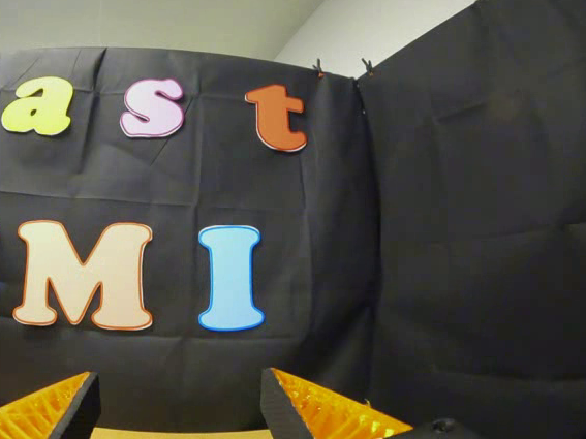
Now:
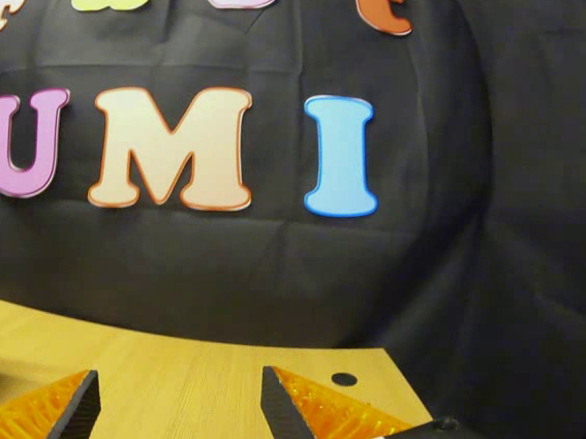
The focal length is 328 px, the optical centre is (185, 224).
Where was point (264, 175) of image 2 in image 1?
[163, 299]
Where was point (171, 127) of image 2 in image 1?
[82, 259]
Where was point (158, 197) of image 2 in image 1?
[73, 319]
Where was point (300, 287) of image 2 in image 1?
[201, 389]
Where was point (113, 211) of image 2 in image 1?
[35, 328]
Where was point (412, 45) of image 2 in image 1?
[305, 158]
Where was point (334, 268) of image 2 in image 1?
[230, 371]
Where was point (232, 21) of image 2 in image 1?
[140, 150]
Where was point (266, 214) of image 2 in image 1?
[166, 331]
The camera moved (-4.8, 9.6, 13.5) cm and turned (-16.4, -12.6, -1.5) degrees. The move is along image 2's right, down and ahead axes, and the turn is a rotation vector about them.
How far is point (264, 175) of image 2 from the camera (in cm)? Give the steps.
Same point in image 1: (163, 299)
Lens distortion: too large to triangulate
Depth ≈ 67.3 cm
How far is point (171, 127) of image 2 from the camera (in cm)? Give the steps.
Same point in image 1: (82, 259)
Lens distortion: too large to triangulate
Depth ≈ 69.3 cm
